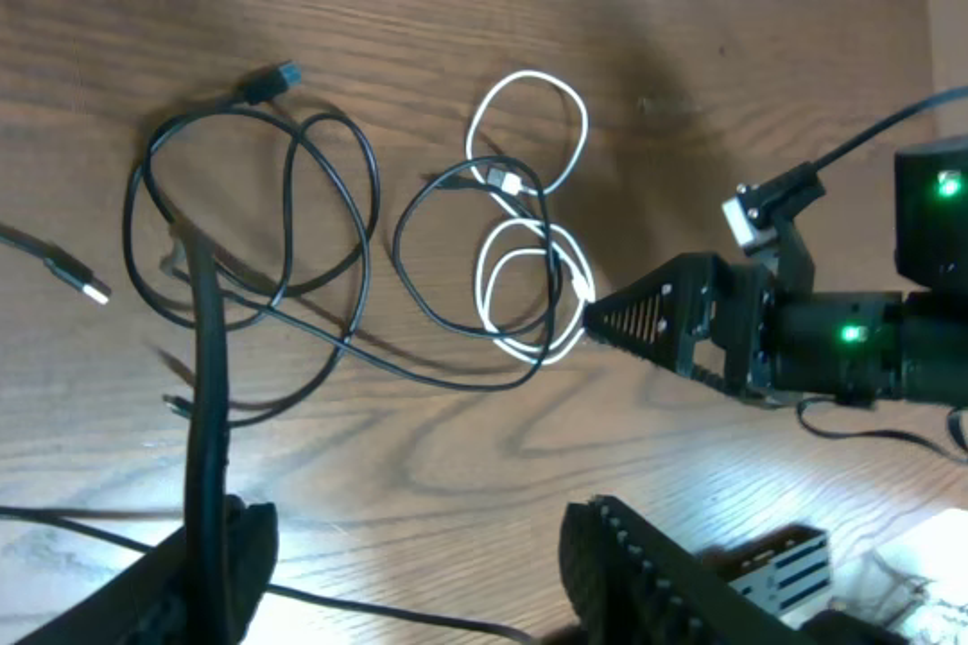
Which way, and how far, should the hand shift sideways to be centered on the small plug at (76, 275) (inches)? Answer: left by 7.3
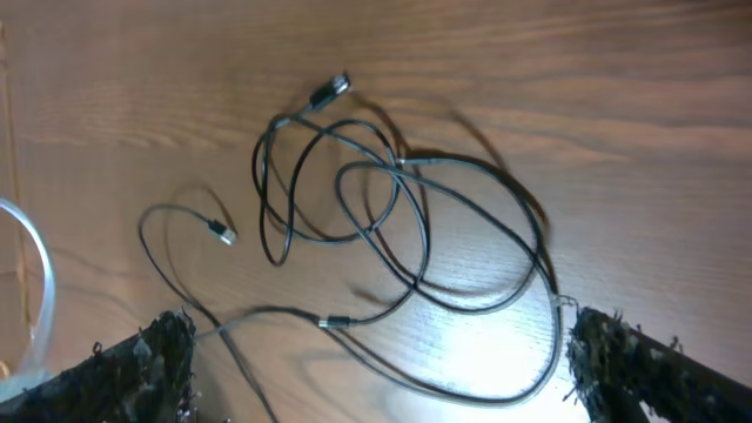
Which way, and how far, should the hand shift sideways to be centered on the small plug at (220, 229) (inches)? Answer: left by 6.5
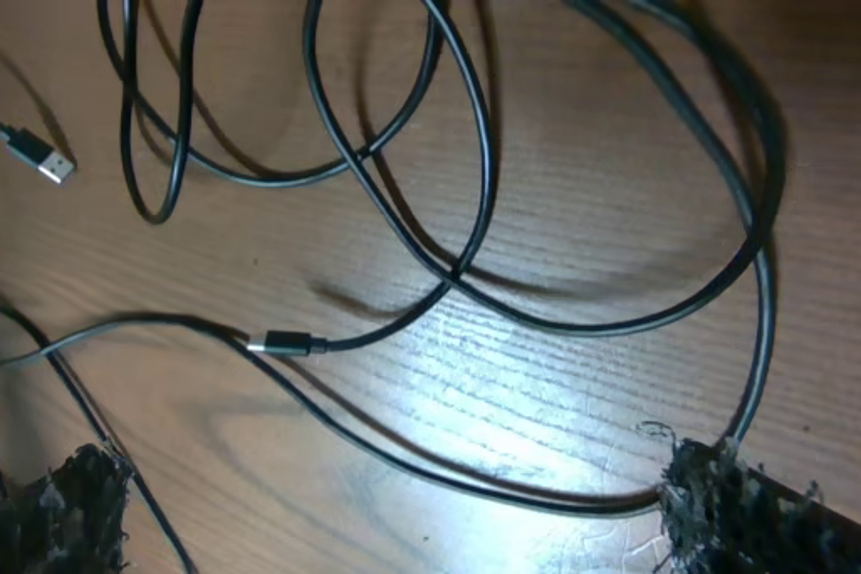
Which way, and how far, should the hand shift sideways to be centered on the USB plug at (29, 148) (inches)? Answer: left by 7.2
